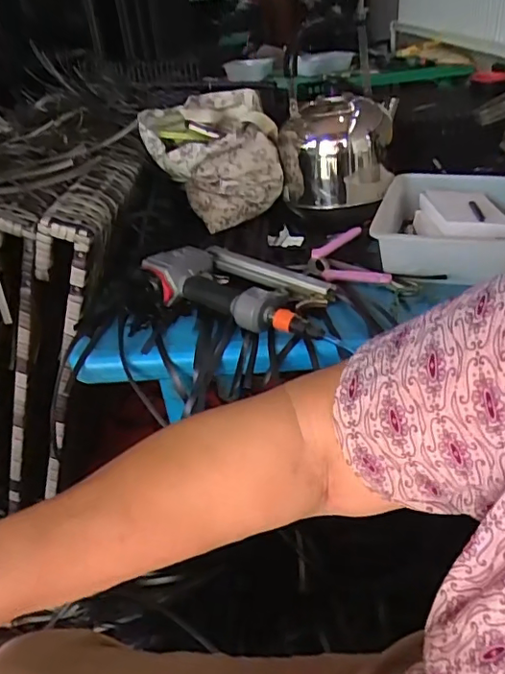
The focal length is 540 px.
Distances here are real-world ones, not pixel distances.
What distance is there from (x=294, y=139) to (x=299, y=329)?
43.0 centimetres

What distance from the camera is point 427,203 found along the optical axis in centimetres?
87.6

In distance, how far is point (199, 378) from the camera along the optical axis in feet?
2.132

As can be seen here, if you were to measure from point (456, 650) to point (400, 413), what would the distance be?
0.105m

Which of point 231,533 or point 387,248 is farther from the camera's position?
point 387,248

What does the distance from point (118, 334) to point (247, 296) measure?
174 millimetres

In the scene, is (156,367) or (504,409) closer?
(504,409)

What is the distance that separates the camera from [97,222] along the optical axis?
674 mm

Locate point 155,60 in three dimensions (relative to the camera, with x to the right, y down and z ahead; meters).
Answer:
(-0.434, -1.229, 2.389)

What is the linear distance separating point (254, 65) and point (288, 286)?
2.093 metres

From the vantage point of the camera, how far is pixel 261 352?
0.661 m

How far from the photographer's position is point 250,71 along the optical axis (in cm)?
253.6

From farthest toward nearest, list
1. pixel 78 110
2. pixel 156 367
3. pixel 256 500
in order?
pixel 78 110 > pixel 156 367 > pixel 256 500

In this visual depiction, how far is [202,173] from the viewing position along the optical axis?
0.897 meters

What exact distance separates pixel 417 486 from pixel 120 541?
6.11 inches

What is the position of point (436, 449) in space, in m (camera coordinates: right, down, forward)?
(0.090, 0.055, 0.261)

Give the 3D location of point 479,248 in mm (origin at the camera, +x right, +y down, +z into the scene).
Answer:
(296, -116, 700)

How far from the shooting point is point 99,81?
1.096 meters

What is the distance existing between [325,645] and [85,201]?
0.706 meters

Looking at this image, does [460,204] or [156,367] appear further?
[460,204]

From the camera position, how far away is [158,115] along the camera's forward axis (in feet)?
3.238

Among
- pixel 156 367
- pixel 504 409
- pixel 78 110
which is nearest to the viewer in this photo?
pixel 504 409

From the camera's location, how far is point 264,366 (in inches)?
26.11
